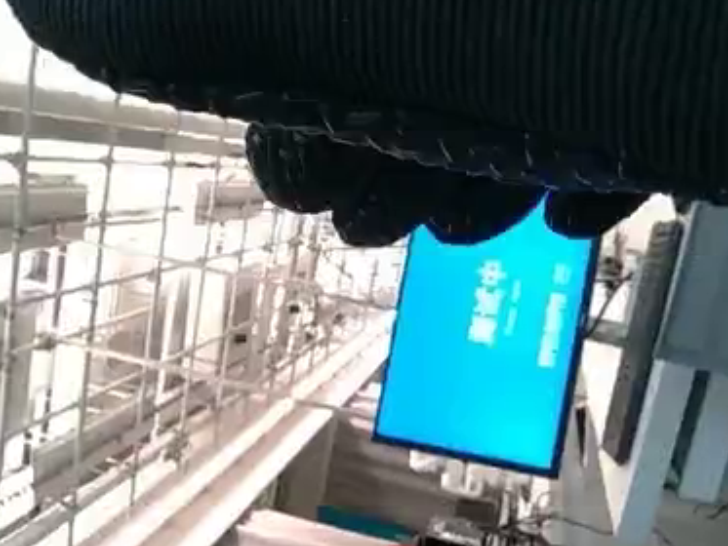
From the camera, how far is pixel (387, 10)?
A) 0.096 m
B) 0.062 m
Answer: B) 0.062 m
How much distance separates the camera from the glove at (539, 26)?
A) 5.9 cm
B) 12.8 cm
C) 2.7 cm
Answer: A) 5.9 cm
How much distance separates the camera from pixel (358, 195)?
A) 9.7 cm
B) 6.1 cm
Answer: A) 9.7 cm
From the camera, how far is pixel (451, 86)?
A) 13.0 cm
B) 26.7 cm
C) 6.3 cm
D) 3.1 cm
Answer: C) 6.3 cm
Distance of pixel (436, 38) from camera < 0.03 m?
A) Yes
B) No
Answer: B) No
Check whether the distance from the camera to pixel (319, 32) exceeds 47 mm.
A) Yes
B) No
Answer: A) Yes
